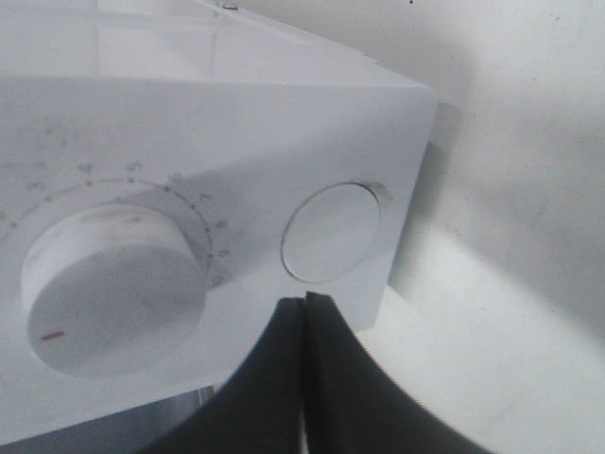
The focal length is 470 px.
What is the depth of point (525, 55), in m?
0.135
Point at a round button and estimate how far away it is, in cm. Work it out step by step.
Pixel: (331, 233)
Endpoints: (289, 274), (373, 191)
Apparent span = √((373 - 289)² + (274 - 191)²) = 118 px
Physical span ≈ 3.7 cm
Depth = focal length · physical span / apparent span = 470 · 3.7 / 118 = 14.7 cm
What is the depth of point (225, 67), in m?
0.124
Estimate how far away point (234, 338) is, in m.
0.149
